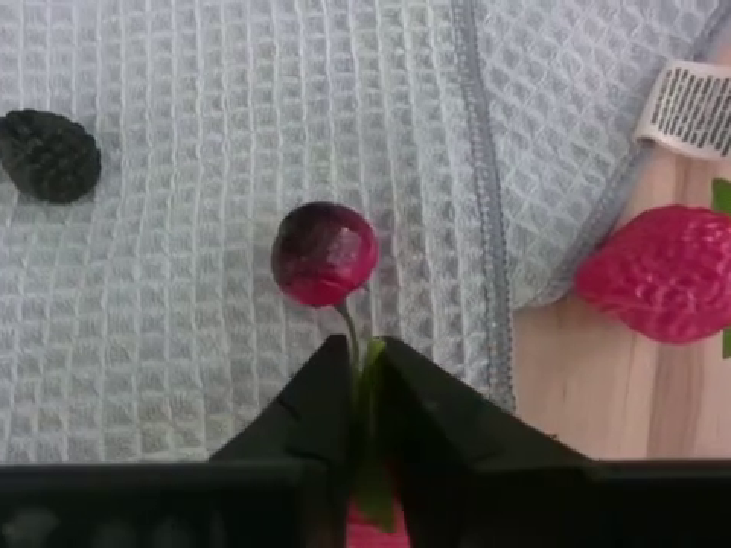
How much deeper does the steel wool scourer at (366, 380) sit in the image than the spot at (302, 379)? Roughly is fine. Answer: This image doesn't seem to have a steel wool scourer in it.
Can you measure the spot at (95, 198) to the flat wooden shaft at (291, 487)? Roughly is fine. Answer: I don't see the flat wooden shaft anywhere in the frame.
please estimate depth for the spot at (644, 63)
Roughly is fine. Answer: 14 cm.
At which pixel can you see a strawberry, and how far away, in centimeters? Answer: (673, 274), 11 cm
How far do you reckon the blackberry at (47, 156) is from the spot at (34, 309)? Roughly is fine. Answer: 4 cm.
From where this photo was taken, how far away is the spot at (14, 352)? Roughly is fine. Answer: 11 cm.
